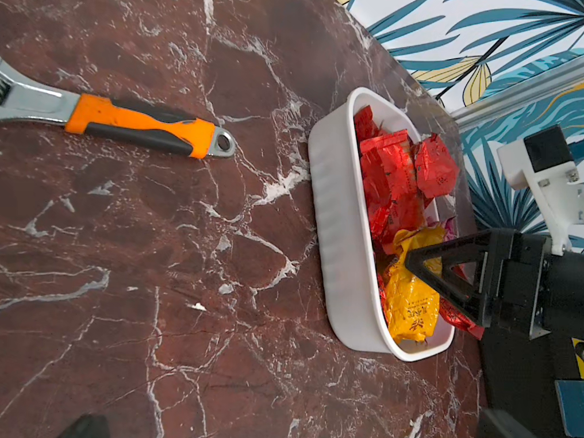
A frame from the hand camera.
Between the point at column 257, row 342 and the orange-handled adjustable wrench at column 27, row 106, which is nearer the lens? The orange-handled adjustable wrench at column 27, row 106.
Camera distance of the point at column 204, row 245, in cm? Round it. Approximately 28 centimeters.
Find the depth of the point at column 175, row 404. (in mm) Approximately 238 millimeters.
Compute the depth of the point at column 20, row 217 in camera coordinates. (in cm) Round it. Approximately 20 centimeters.
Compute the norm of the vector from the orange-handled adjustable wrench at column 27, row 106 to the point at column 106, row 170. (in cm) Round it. Approximately 5 centimeters.
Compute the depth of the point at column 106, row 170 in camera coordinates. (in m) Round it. Approximately 0.24 meters.
